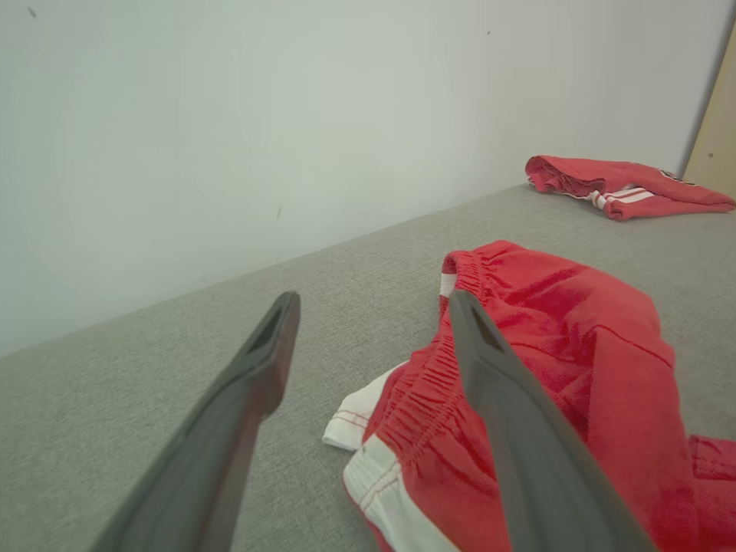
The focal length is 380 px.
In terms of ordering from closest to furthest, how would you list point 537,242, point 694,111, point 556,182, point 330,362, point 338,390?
point 338,390
point 330,362
point 537,242
point 556,182
point 694,111

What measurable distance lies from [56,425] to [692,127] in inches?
60.61

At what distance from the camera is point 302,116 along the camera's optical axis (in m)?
0.504

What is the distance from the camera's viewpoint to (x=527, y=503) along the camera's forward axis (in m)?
0.059

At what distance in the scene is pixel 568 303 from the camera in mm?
200

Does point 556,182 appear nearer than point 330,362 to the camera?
No

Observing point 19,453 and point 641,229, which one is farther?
point 641,229

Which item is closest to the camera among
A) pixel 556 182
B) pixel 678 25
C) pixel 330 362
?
pixel 330 362

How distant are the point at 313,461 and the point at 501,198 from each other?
43.8 cm

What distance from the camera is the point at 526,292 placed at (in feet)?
0.716

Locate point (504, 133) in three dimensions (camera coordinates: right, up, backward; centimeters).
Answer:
(25.8, 26.7, -69.8)

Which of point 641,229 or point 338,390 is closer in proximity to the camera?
point 338,390

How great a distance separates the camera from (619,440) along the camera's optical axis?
0.132 m

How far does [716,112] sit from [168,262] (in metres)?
1.272

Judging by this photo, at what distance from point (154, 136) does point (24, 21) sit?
0.145 meters

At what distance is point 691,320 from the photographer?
26.0cm

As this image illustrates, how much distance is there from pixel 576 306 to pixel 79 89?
49.4cm

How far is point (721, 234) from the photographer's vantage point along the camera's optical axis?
0.374m

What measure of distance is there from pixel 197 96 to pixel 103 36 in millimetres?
101

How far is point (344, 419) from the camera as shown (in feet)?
0.628

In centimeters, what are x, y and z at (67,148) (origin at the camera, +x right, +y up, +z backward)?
(-32.0, 13.7, -39.0)

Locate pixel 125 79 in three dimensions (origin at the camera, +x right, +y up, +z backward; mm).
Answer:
(-259, 211, -394)

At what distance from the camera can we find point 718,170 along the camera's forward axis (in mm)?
909
